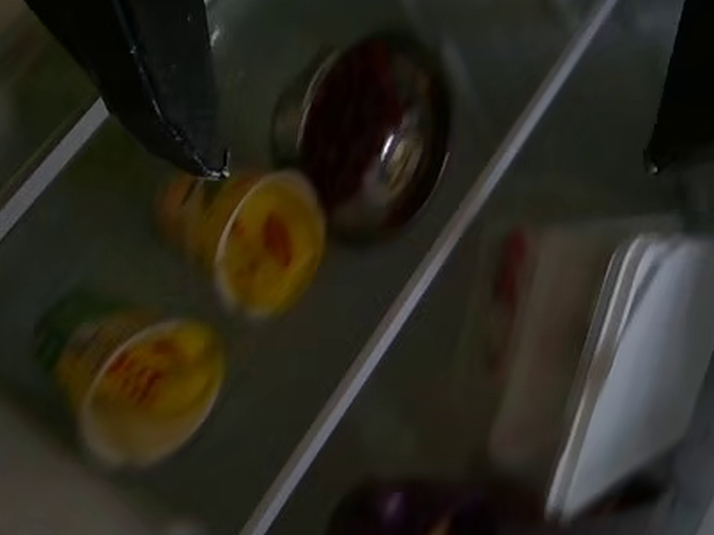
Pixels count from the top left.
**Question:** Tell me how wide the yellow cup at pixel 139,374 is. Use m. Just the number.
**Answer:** 0.12

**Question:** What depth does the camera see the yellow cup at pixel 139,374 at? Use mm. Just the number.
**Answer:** 458

